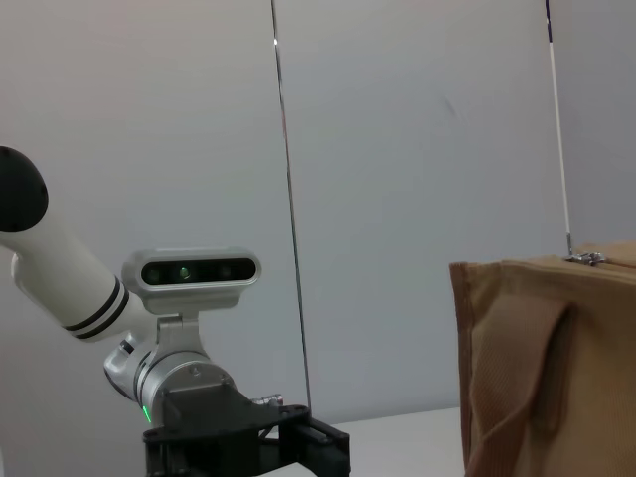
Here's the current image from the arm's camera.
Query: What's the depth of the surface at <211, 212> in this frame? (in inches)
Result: 31.2 in.
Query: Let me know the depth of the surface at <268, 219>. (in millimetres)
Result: 804 mm.
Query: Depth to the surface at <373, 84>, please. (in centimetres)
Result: 83.2 cm.
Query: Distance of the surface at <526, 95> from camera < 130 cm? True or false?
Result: True.
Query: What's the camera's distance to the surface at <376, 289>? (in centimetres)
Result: 83.0 cm.
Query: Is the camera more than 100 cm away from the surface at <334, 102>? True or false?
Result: False.
